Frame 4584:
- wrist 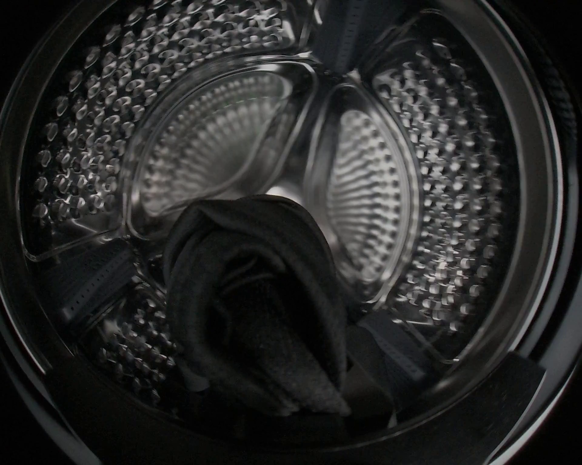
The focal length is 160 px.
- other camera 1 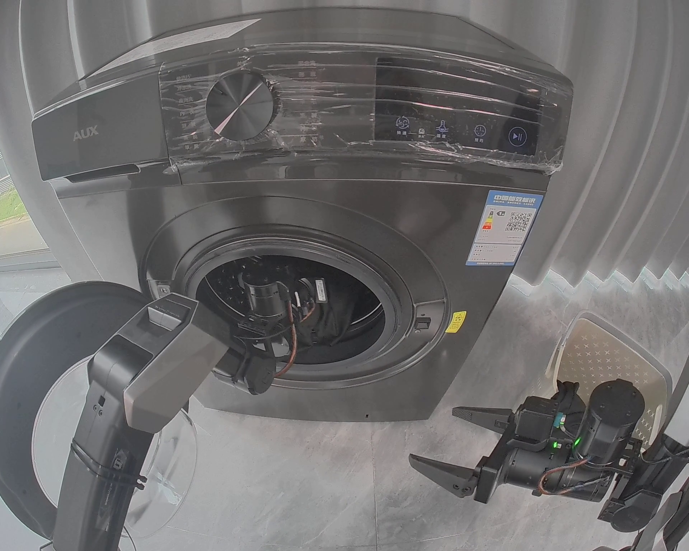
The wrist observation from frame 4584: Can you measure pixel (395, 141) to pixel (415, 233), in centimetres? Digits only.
15.6

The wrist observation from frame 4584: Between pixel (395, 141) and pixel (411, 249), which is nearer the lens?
pixel (395, 141)

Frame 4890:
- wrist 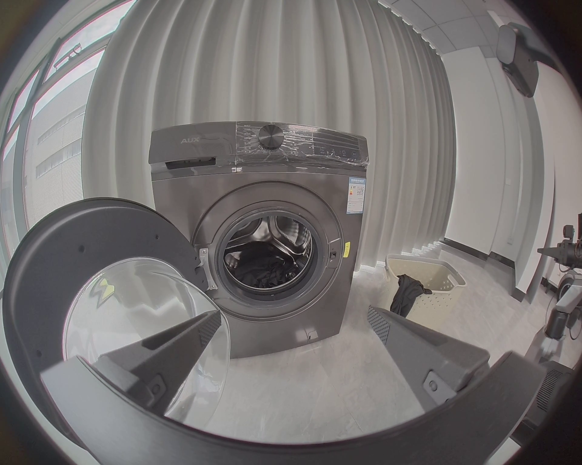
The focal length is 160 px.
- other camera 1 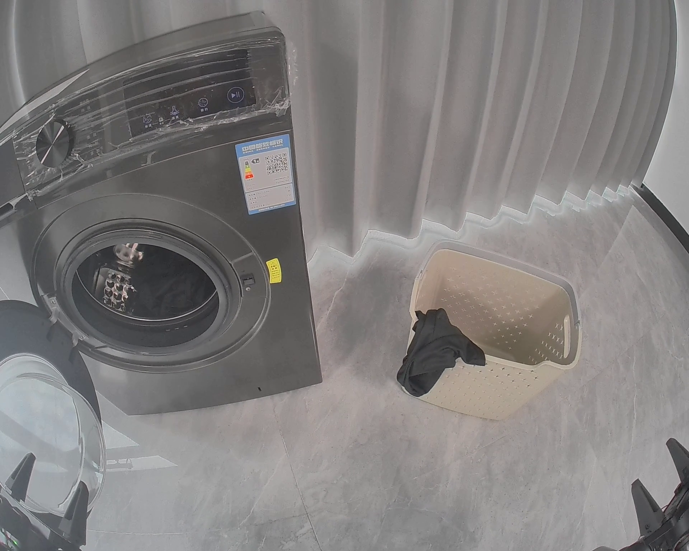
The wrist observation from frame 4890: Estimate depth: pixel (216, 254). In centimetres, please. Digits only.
38.9

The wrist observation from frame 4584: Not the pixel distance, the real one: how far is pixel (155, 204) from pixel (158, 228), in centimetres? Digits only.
3.7

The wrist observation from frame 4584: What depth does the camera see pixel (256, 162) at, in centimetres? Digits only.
18.0

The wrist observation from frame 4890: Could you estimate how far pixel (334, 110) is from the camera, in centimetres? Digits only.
76.4

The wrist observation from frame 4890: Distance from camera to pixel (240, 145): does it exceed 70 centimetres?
no

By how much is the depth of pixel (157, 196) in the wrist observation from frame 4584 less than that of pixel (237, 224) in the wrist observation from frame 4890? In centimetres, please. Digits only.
18.7

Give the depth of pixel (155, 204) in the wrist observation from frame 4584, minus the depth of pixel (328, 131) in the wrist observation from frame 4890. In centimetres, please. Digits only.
-17.3

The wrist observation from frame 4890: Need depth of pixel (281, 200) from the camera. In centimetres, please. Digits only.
39.6

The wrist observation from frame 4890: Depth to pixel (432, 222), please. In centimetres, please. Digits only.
144.9

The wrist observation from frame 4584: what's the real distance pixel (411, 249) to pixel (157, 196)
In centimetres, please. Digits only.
42.4

